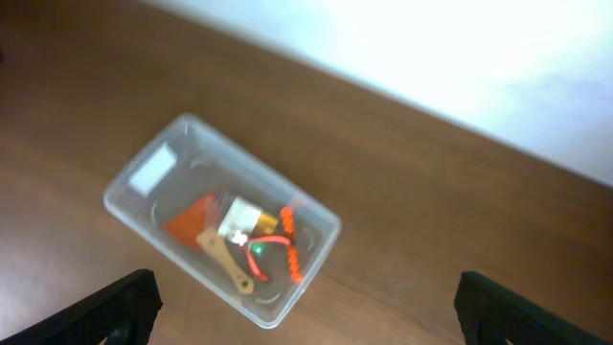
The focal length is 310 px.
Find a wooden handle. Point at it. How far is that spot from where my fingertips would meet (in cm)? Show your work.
Where the fingertips would meet: at (303, 285), depth ≈ 9.5 cm
Wooden handle: at (212, 242), depth ≈ 52.1 cm
Forward = object depth − fingertip depth = 52.1 − 9.5 = 42.6 cm
Right of the fingertips ≈ -15.3 cm
Down from the fingertips ≈ 8.5 cm
Distance = √(forward² + right² + down²) = √(42.6² + (-15.3)² + 8.5²) = 46.1 cm
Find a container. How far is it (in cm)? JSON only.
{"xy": [190, 164], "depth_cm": 57.6}
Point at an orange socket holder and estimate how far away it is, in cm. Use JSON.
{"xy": [285, 212], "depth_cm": 54.2}
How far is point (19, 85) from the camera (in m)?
0.608
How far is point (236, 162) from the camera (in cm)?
53.5
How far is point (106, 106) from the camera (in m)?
0.607
